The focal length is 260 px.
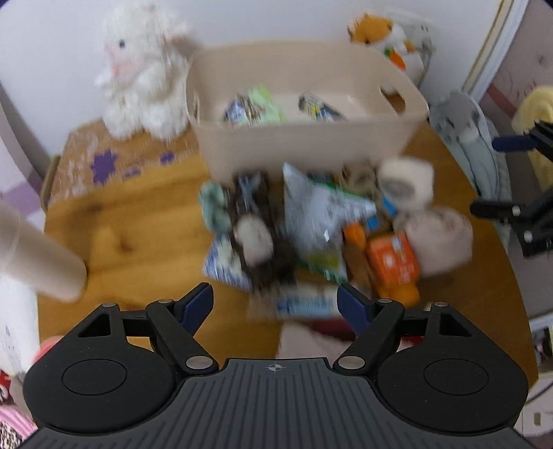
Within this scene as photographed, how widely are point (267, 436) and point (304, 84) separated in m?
0.47

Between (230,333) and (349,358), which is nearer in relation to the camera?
(349,358)

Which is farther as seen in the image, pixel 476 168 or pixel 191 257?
pixel 476 168

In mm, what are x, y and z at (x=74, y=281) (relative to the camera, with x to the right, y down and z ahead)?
(-251, 68, 243)

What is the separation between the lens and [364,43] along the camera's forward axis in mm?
376

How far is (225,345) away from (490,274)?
0.39 meters

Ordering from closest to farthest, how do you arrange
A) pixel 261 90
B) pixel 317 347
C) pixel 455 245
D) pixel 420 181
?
pixel 317 347 → pixel 455 245 → pixel 420 181 → pixel 261 90

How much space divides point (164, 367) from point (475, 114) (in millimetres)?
731

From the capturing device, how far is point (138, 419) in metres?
0.04

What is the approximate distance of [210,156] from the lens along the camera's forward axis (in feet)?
0.90

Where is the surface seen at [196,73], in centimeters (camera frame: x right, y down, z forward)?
(-11.4, -22.1, 31.2)

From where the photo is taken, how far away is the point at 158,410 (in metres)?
0.04

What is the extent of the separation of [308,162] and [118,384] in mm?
289

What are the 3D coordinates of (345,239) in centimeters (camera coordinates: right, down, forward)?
(7.8, 1.5, 28.2)

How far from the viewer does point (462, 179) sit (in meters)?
0.37

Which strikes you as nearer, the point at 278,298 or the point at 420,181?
the point at 278,298

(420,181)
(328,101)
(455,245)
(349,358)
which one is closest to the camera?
(349,358)

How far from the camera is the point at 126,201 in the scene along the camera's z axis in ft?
1.06

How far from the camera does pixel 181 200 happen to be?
1.073 feet

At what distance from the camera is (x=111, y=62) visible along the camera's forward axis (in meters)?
0.26

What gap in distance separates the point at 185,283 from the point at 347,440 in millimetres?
271

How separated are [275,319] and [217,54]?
368 mm

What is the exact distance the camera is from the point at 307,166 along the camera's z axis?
306 millimetres
